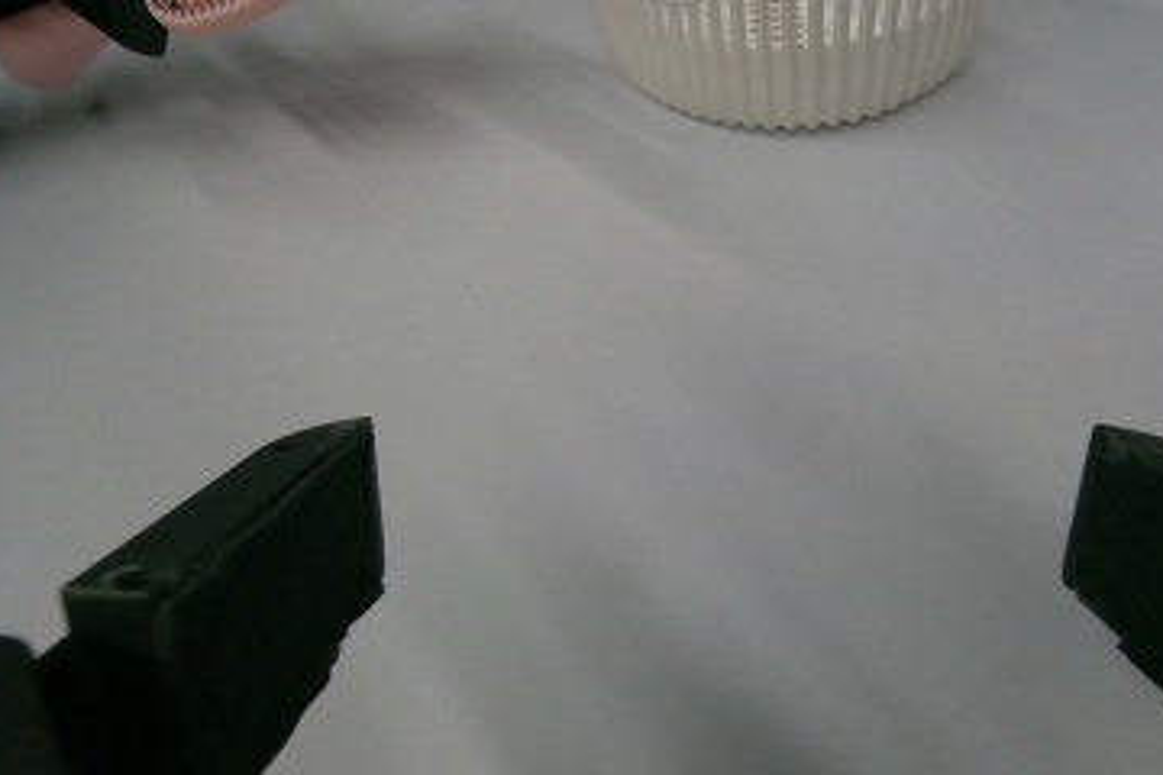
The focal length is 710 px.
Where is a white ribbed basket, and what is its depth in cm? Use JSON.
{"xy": [754, 62], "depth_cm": 22.3}
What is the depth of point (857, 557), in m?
0.148
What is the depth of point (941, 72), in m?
0.235
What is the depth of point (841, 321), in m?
0.187
